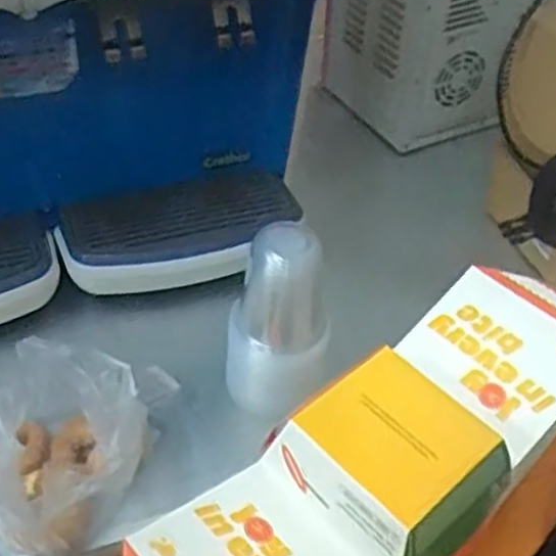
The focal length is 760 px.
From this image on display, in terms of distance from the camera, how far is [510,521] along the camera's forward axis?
25.73 inches

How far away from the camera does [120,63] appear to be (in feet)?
2.313

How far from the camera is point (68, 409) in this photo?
27.23 inches

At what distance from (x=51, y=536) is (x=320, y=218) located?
59.2cm

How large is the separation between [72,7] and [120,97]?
0.622 feet

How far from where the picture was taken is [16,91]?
70.0 cm

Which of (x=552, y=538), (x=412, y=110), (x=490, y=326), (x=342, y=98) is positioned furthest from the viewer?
(x=342, y=98)

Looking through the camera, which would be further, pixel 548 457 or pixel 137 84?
pixel 137 84

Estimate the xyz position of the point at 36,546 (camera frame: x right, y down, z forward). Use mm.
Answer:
(-185, 205, 579)

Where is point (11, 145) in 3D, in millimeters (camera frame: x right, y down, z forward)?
(-293, -145, 804)

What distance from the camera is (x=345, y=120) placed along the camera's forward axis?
1089 mm

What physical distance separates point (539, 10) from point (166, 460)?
553mm

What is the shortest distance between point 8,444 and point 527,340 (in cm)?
36.6

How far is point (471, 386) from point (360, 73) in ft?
2.280

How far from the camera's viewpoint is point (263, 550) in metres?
0.431

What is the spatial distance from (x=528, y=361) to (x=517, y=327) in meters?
0.025

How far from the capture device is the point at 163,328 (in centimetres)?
80.6

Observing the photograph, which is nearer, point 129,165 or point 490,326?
point 490,326

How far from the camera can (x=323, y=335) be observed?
2.204 feet

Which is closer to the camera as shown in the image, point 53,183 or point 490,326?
point 490,326

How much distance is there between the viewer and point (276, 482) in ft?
1.539

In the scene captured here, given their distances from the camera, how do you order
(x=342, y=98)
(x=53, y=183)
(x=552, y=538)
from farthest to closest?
(x=342, y=98) → (x=53, y=183) → (x=552, y=538)

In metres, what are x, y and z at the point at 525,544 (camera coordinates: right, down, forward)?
(0.195, 0.210, 0.636)
